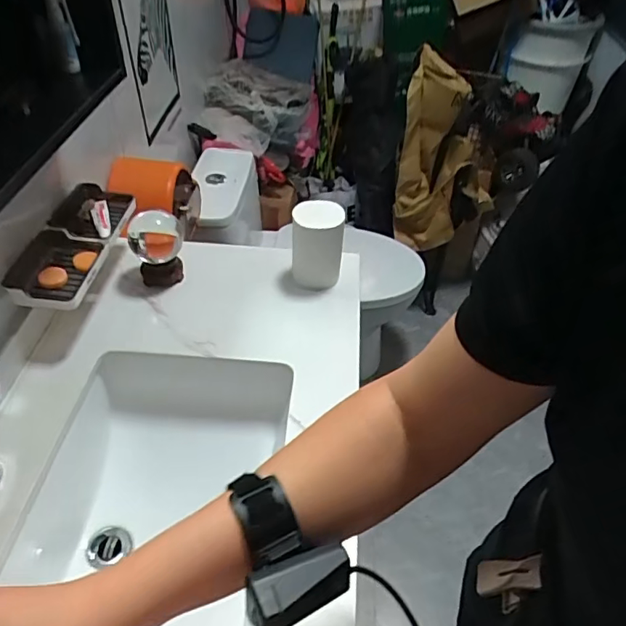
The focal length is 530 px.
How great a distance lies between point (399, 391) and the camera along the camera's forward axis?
0.394m

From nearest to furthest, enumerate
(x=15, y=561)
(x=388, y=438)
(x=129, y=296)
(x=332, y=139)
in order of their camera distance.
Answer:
(x=388, y=438)
(x=15, y=561)
(x=129, y=296)
(x=332, y=139)

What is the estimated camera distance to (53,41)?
67.8cm

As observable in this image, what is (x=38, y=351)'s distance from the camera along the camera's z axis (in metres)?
0.797

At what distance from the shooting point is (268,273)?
0.944 metres

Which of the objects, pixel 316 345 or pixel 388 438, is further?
pixel 316 345

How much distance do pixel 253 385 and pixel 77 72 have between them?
496 mm

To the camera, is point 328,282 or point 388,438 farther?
point 328,282

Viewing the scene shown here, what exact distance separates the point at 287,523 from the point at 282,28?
1.720 m

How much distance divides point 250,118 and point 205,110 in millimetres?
144

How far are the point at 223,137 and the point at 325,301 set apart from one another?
0.842 meters

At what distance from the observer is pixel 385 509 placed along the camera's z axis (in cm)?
39.7

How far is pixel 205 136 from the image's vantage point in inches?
56.44

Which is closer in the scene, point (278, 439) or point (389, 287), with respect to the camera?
point (278, 439)

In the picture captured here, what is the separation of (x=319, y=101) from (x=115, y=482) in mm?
1431

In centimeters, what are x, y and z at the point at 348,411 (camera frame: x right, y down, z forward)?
(2.8, 7.7, 41.4)

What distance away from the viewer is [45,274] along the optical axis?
0.743 m

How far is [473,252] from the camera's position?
1.942 metres

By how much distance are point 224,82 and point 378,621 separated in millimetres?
1462

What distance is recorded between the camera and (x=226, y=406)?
0.848 m

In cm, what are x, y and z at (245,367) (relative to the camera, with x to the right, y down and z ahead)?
(-10.1, 8.1, 79.4)

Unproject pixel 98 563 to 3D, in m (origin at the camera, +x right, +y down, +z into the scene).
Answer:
(-0.301, 0.351, 0.746)

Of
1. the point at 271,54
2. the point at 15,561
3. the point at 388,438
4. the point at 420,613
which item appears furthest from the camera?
the point at 271,54
